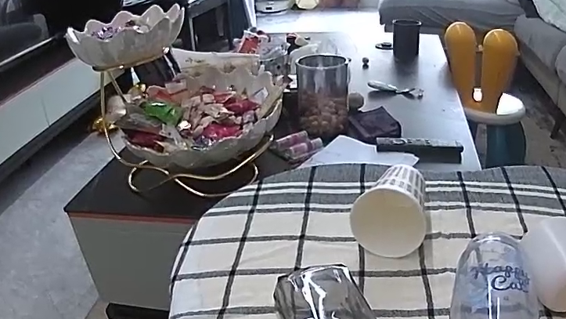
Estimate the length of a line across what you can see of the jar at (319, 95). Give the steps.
Real size: about 9.6 cm
Edge pixels: (297, 95), (347, 95)
Size in pixels = 347 - 297 = 50 px
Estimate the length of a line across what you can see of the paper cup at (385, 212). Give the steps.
Real size: about 7.2 cm
Edge pixels: (351, 212), (425, 212)
Size in pixels = 425 - 351 = 74 px
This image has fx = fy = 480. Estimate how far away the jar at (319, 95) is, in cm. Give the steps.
Distance = focal length * real size / size in pixels = 480 * 9.6 / 50 = 92.2 cm
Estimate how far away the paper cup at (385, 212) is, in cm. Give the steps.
Distance = focal length * real size / size in pixels = 480 * 7.2 / 74 = 46.7 cm
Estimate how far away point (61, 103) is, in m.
1.854
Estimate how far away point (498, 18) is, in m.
2.286
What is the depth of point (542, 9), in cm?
201.3
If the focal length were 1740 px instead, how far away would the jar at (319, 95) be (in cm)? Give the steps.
Distance = focal length * real size / size in pixels = 1740 * 9.6 / 50 = 334.1 cm
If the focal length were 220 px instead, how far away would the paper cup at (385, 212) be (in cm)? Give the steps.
Distance = focal length * real size / size in pixels = 220 * 7.2 / 74 = 21.4 cm
